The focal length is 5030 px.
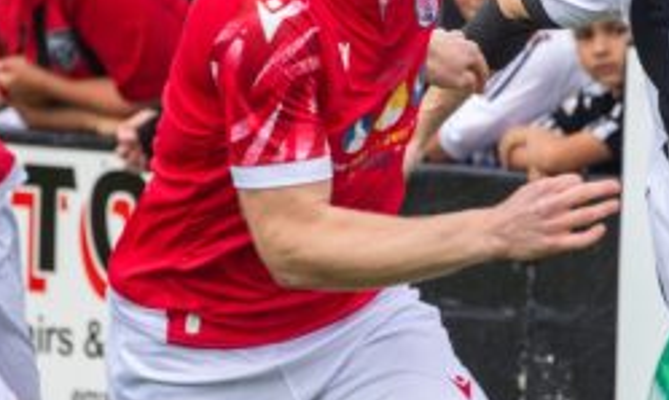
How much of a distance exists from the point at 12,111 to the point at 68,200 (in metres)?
0.70

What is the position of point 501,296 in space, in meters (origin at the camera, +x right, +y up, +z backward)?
(0.51, -0.30, -15.36)

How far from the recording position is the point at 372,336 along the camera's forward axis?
37.7ft

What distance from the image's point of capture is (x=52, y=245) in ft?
53.6

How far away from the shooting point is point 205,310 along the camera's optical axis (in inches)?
445

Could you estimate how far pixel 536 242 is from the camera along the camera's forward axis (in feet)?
31.4

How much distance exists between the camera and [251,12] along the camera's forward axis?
1052cm

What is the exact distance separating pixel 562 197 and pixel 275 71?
39.0 inches

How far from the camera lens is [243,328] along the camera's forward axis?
37.1 ft

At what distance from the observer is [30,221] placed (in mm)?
16392

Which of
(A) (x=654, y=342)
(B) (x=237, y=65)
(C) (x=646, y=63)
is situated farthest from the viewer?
(A) (x=654, y=342)

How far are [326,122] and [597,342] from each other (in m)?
4.44

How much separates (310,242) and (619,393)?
4.82 metres

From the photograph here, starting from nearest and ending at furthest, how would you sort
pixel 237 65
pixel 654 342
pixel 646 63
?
pixel 237 65 < pixel 646 63 < pixel 654 342

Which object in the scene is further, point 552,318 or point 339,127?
point 552,318

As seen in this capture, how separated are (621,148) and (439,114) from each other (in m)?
2.83

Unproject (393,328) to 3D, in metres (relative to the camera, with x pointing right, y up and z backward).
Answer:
(0.14, -0.30, -11.57)

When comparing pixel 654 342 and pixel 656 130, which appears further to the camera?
pixel 654 342

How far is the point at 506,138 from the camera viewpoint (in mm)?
15690

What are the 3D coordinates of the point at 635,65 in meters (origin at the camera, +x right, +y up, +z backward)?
(0.88, 0.39, -14.64)

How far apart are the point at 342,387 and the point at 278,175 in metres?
1.21

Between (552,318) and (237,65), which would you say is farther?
(552,318)

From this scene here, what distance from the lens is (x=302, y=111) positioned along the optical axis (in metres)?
10.4
